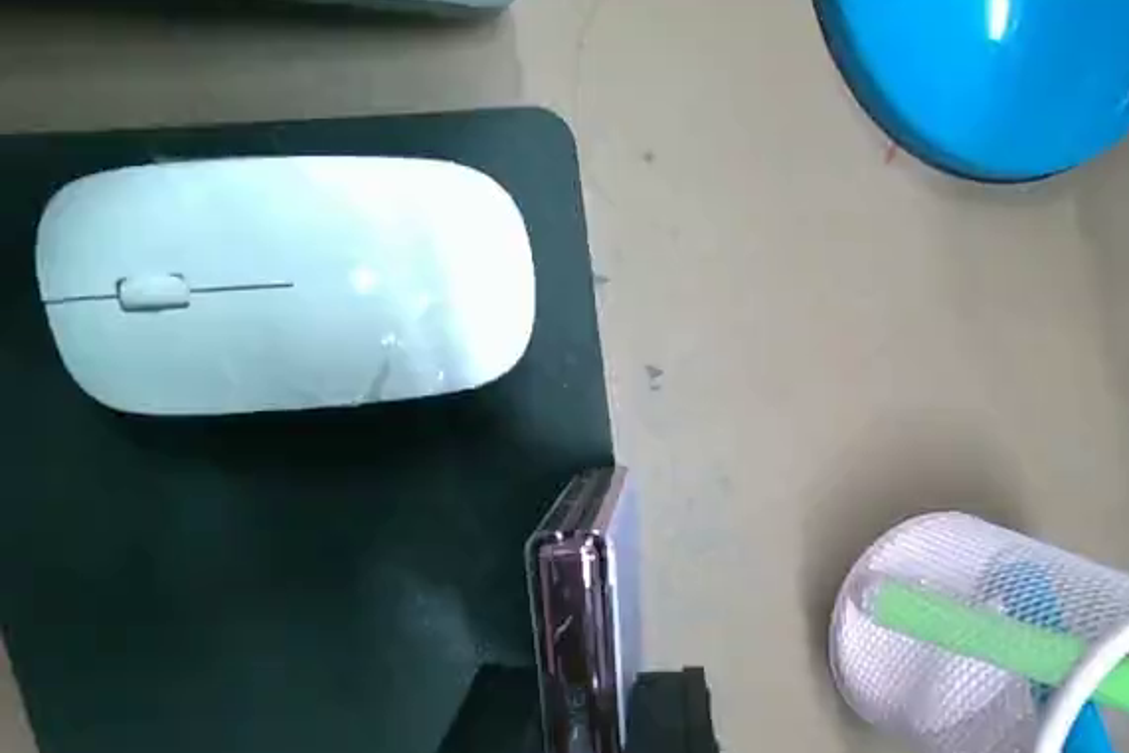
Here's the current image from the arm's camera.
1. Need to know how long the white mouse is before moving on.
11.0 cm
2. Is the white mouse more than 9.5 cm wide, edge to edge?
no
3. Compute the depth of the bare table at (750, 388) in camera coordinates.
23.6 cm
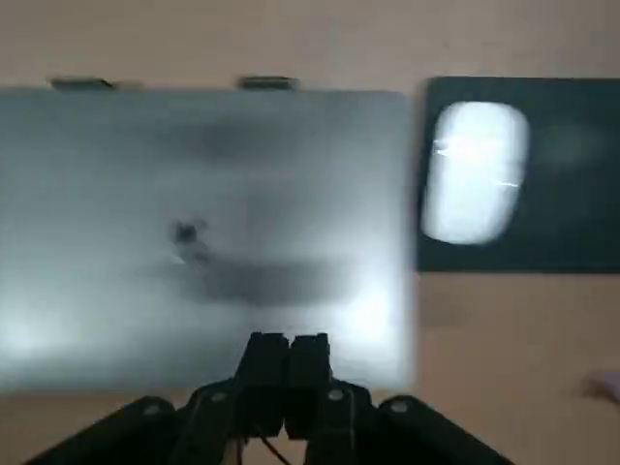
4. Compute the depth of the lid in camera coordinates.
26.3 cm
